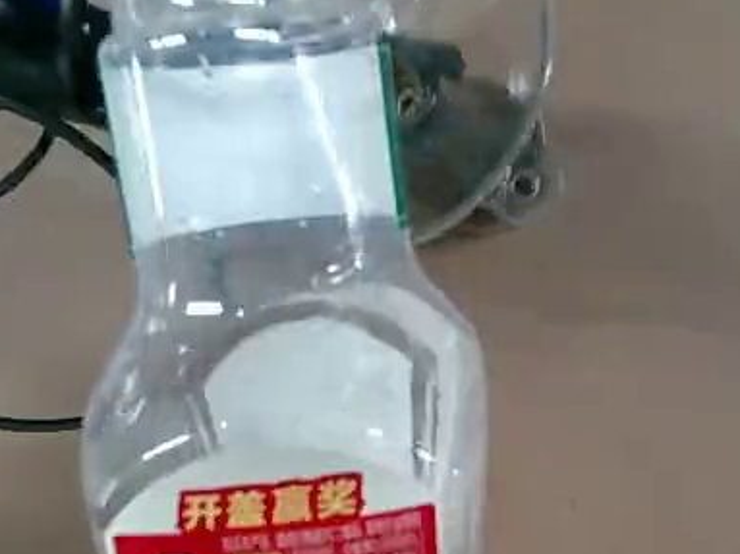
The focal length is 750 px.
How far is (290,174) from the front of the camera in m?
0.10

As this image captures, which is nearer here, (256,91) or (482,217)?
(256,91)

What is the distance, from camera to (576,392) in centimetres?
55.1

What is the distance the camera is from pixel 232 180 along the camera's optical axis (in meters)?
0.10

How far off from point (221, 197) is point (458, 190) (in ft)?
0.45

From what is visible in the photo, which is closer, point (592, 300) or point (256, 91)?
point (256, 91)

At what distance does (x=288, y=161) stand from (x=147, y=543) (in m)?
0.05

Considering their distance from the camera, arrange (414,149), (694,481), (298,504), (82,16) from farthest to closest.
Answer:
(694,481), (82,16), (414,149), (298,504)

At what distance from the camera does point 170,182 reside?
9.8 centimetres

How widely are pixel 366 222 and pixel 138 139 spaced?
0.103 feet

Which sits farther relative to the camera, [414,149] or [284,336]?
[414,149]

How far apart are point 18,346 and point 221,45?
0.67 meters

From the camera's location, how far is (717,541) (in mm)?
524

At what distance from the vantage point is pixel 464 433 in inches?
3.98

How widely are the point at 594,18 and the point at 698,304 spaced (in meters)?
0.22

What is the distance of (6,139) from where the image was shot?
26.68 inches

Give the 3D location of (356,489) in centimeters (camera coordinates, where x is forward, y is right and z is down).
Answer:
(8.9, -0.2, 2.6)

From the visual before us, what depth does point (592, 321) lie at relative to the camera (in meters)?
0.55

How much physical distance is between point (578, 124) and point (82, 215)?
1.385 ft

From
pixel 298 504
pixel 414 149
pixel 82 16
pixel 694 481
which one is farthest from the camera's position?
pixel 694 481

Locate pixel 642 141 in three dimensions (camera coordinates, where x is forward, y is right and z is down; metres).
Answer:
(0.536, 0.194, -0.096)

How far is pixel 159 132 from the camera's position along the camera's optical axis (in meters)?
0.10

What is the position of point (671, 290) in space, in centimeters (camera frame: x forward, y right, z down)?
(53.2, 21.6, 1.0)
